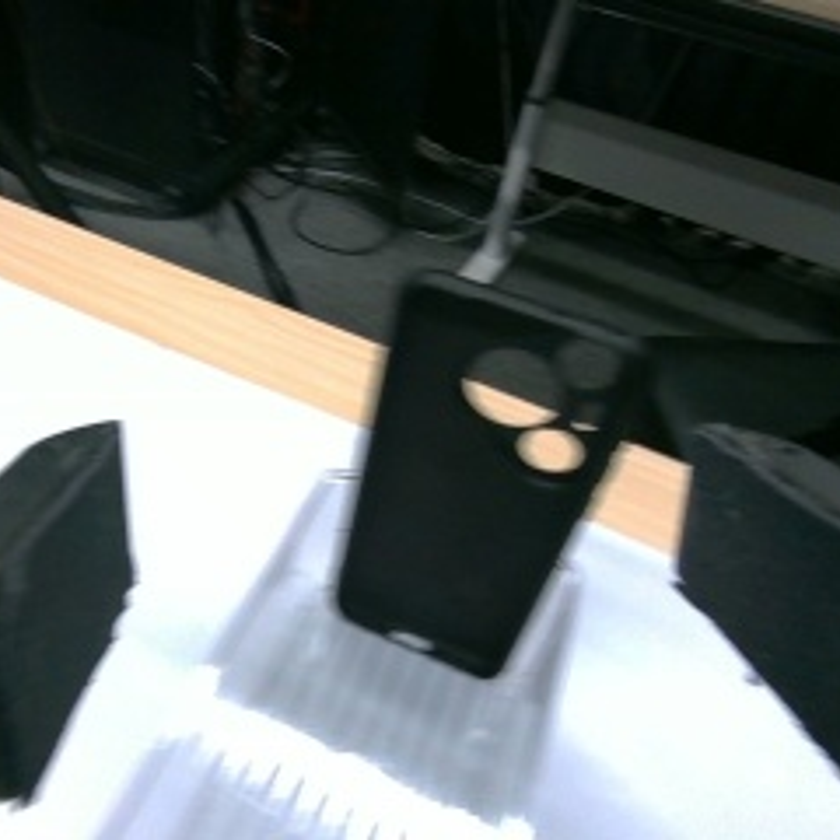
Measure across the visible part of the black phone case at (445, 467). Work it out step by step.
Actual span ≈ 7.3 cm
Edge pixels: (370, 441), (578, 514)
Apparent span = sqrt((578 - 370)^2 + (514 - 441)^2) = 220 px
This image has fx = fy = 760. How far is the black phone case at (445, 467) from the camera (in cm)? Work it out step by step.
Distance from the camera = focal length * actual span / apparent span = 760 * 7.3 / 220 = 25.2 cm
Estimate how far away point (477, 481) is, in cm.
25.6
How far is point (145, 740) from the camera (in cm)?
28.1
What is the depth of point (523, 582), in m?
0.273
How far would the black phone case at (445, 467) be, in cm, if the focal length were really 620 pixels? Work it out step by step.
Distance from the camera = focal length * actual span / apparent span = 620 * 7.3 / 220 = 20.6 cm
